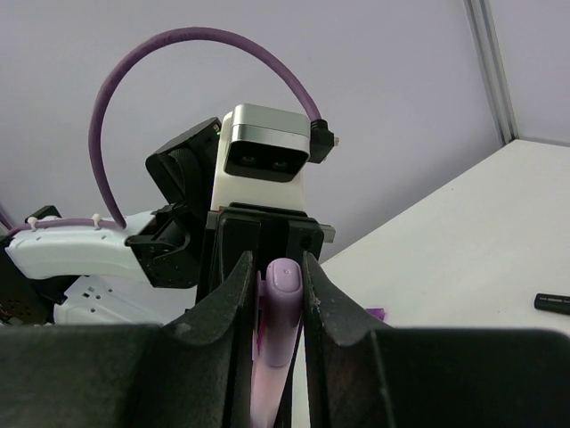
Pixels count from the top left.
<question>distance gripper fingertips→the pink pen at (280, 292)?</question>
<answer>Approx. 30 millimetres</answer>
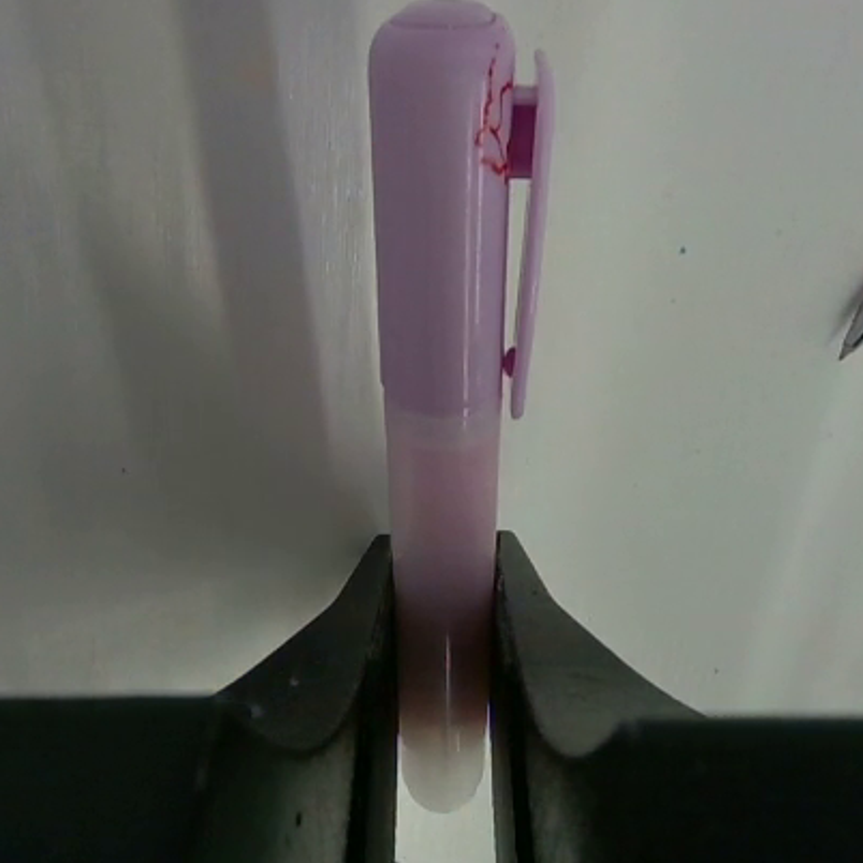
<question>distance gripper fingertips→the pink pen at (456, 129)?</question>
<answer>Approx. 86 millimetres</answer>
